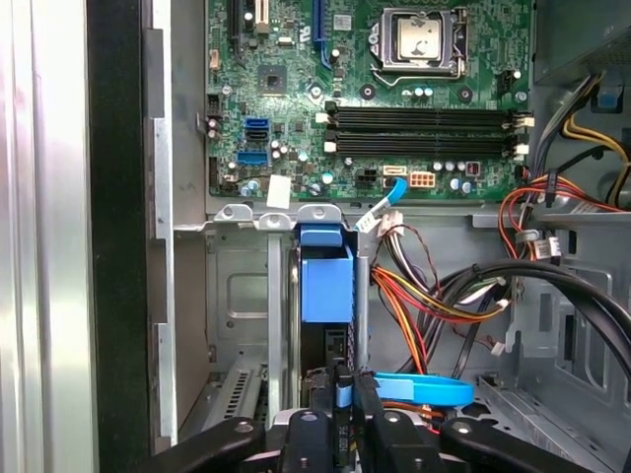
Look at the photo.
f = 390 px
The estimated depth of the disk located at (325, 286) from the camera is 162 millimeters.
In this image, the depth of the point at (41, 434) is roughly 323 millimeters.
The camera sees the point at (331, 131) at a depth of 290 millimeters.
In camera coordinates, the point at (422, 34) has a depth of 295 millimeters.
In this image, the depth of the point at (187, 282) is roughly 259 millimeters.
The camera sees the point at (392, 402) at a depth of 165 millimeters.
